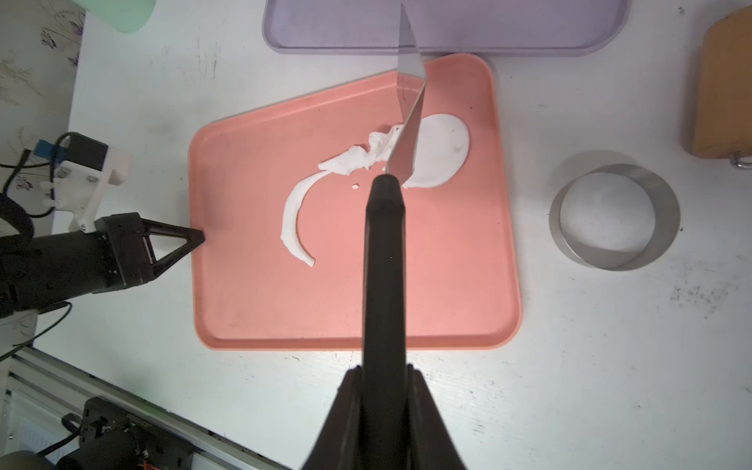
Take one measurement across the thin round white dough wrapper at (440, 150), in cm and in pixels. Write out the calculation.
True size ~ 7.4 cm
Endpoints: (430, 187), (450, 115)
Apparent size = sqrt((450 - 430)**2 + (187 - 115)**2) = 75 px
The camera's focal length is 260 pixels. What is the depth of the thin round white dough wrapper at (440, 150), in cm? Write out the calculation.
Distance from the camera = focal length * true size / apparent size = 260 * 7.4 / 75 = 25.7 cm
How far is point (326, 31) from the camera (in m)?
0.32
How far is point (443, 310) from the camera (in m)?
0.27
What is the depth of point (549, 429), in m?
0.24
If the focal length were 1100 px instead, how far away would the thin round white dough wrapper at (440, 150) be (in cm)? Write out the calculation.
Distance from the camera = focal length * true size / apparent size = 1100 * 7.4 / 75 = 108.5 cm
